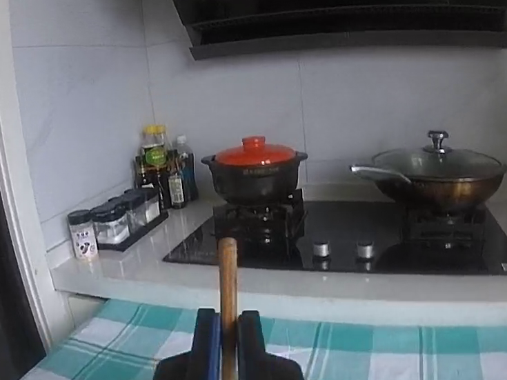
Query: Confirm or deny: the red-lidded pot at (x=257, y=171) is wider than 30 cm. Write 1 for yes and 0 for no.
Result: 0
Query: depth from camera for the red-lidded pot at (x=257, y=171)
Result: 93.2 cm
